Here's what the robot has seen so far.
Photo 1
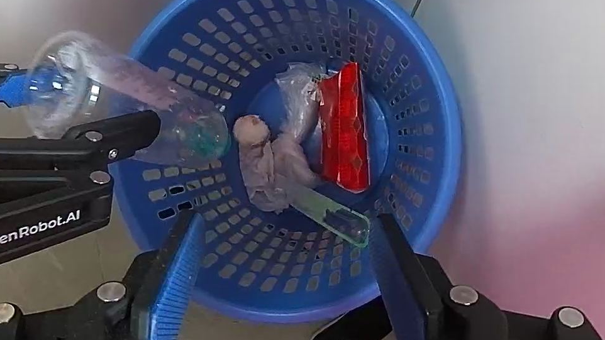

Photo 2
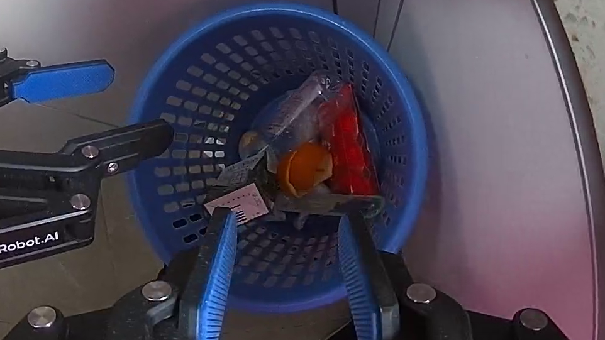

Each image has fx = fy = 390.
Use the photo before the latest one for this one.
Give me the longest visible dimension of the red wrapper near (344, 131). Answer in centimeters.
The object referred to as the red wrapper near (344, 131) is roughly 12.9 centimeters long.

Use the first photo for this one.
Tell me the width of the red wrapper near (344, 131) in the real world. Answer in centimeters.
A grasp on the red wrapper near (344, 131) requires a jaw opening of about 5.1 centimeters.

